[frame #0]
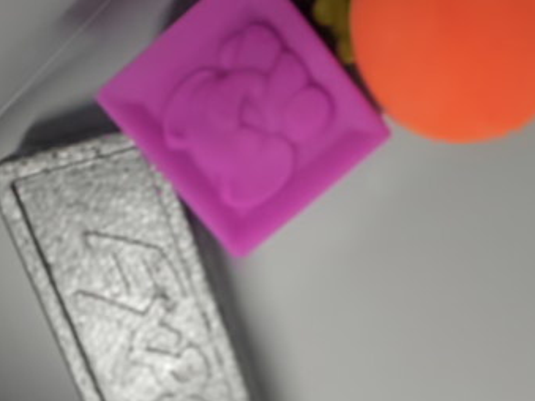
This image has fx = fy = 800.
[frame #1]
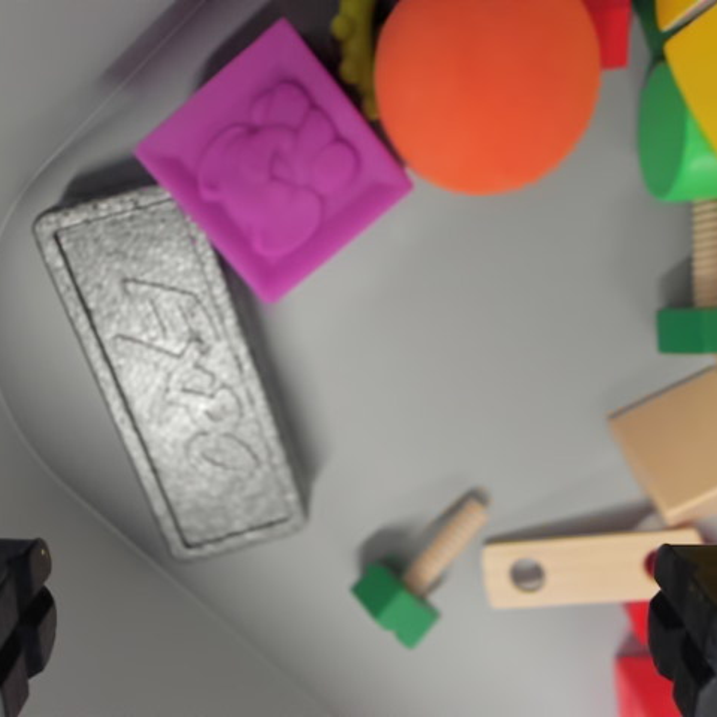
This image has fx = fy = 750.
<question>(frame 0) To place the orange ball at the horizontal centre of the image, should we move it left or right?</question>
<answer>left</answer>
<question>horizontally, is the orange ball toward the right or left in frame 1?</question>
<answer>right</answer>
